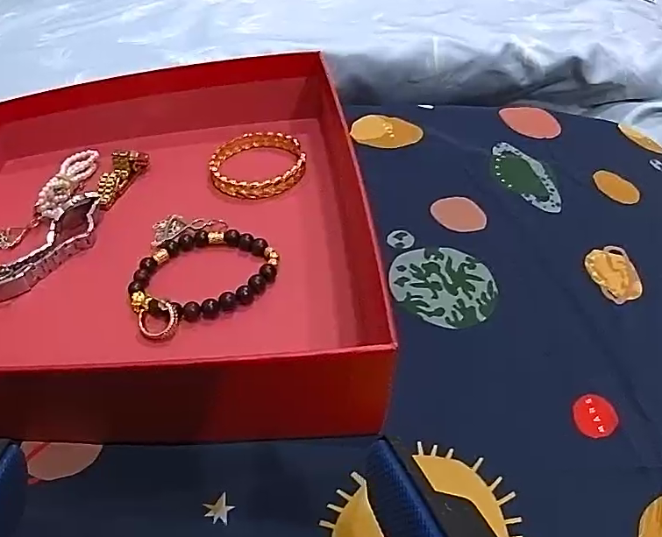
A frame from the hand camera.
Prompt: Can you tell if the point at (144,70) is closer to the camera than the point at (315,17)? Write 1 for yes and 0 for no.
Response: 1

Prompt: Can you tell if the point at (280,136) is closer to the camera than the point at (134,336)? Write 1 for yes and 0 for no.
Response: 0

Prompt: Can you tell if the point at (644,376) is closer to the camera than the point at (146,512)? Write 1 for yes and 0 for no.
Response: 0

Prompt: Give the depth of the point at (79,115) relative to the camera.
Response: 13.1 in

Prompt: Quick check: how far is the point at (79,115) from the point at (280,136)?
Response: 5.5 in

